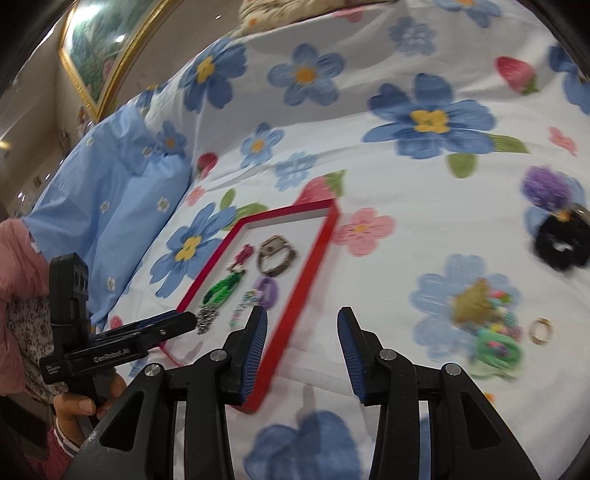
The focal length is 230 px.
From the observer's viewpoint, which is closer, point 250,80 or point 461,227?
point 461,227

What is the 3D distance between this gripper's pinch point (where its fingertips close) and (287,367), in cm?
10.5

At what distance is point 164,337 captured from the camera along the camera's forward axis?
16.3cm

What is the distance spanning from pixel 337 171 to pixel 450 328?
0.317 m

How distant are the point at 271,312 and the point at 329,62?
522 mm

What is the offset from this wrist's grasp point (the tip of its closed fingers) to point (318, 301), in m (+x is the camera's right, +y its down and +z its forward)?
(0.019, 0.016, 0.116)

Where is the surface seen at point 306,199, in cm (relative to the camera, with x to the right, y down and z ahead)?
(1.2, -9.8, 40.6)

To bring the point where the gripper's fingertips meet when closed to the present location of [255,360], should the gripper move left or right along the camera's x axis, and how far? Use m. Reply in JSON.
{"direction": "left", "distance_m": 0.020}

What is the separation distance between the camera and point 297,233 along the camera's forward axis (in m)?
0.353

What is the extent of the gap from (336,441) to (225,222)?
0.455 m

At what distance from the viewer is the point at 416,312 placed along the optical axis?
184 millimetres

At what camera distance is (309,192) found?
408 millimetres

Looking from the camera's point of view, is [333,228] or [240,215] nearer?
[333,228]

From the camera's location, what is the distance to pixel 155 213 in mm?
634

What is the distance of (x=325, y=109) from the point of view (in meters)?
0.452

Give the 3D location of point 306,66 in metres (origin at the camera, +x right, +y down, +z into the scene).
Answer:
(0.016, -0.430, 0.393)

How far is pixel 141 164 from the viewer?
0.703m

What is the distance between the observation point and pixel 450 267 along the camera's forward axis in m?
0.190

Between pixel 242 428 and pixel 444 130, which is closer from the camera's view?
pixel 242 428

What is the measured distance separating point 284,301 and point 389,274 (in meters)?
0.126

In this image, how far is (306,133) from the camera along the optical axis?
491mm

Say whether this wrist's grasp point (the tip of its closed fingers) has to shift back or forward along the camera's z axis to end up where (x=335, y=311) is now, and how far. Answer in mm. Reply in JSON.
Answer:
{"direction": "forward", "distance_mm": 97}

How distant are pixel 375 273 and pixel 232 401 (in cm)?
20.1

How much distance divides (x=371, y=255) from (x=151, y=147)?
0.948 m

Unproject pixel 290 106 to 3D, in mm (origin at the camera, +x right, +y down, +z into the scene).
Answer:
(-23, -359, 475)

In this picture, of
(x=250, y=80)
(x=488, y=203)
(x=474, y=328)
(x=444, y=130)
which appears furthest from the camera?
(x=250, y=80)

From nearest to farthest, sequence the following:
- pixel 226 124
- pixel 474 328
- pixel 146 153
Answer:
pixel 474 328 → pixel 226 124 → pixel 146 153
